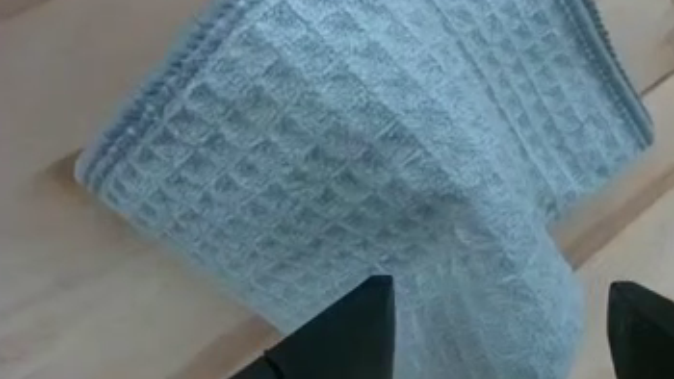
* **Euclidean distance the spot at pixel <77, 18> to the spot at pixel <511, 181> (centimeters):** 11.0
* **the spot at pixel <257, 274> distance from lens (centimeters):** 15.7
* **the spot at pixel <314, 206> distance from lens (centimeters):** 14.4
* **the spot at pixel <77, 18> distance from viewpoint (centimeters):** 16.0
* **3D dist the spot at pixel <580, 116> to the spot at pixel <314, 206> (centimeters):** 9.6
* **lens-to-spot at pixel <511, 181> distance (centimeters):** 14.1
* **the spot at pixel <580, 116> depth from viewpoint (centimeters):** 18.8
